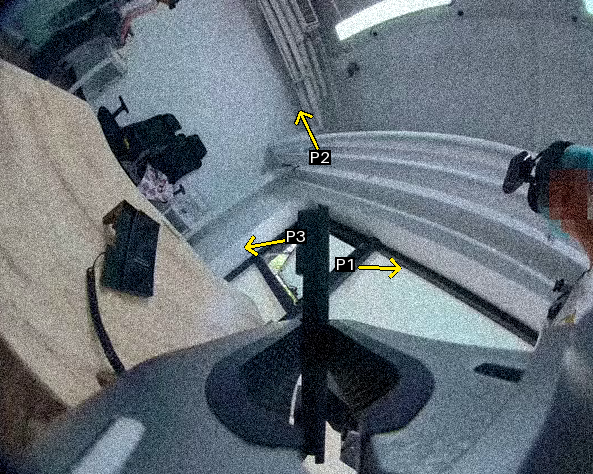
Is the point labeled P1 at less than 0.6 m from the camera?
No

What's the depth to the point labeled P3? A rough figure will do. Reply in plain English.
The point labeled P3 sits 1.8 m from the camera.

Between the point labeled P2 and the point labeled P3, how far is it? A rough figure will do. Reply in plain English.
The distance from the point labeled P3 to the point labeled P2 is 2.5 m.

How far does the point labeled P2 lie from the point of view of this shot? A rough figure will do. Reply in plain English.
Looking through the camera, the point labeled P2 is about 2.6 m away.

